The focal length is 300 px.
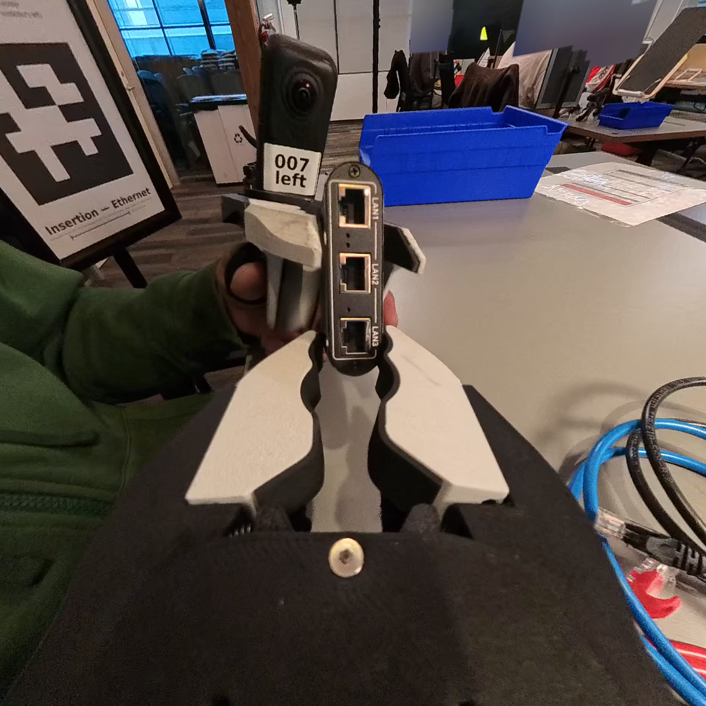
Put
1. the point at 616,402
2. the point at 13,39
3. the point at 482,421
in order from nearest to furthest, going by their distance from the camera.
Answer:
the point at 482,421 < the point at 616,402 < the point at 13,39

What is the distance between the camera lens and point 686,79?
3.206 metres

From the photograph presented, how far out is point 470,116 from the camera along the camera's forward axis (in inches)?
22.55

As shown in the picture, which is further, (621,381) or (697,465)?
(621,381)

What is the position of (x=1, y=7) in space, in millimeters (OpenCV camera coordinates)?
(-392, -386, 330)

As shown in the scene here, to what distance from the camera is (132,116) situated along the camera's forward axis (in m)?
0.470

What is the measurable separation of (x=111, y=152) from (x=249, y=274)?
1.690 feet

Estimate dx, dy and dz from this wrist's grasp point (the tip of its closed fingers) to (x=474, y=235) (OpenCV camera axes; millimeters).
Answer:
(173, -158, 275)

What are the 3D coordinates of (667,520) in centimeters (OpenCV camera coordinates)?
(15.9, 8.5, 15.0)

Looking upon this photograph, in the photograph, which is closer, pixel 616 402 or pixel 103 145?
pixel 616 402

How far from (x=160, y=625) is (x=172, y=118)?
200.23 inches

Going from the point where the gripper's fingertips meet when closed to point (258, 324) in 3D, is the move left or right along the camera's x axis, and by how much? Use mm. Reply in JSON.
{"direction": "left", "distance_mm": 74}

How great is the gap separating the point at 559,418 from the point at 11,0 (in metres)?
0.705

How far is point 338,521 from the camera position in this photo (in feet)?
0.557

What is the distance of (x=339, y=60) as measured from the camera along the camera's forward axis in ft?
15.276

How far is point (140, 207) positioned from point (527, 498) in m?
0.672

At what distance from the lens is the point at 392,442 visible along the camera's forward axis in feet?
0.245

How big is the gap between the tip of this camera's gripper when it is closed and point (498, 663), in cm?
11.8

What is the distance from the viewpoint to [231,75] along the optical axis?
3518 mm

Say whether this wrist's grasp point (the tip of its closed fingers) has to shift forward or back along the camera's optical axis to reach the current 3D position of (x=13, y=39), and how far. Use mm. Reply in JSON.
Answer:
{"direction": "forward", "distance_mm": 199}

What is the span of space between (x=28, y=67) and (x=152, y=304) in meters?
0.365

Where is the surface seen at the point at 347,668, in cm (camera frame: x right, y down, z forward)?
(-0.1, 4.2, 3.9)

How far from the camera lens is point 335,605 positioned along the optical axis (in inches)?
1.76

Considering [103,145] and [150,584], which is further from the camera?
[103,145]

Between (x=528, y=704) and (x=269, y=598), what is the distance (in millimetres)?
36

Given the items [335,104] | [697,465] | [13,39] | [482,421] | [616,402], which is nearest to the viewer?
[482,421]

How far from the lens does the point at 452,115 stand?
57.0cm
